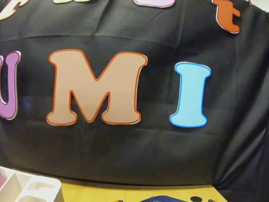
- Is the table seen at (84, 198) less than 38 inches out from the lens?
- Yep.
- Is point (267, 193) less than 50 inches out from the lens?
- Yep.
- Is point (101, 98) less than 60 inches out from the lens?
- Yep.
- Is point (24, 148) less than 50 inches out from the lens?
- Yep.
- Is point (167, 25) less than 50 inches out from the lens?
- Yep.
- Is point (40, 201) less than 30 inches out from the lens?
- Yep.
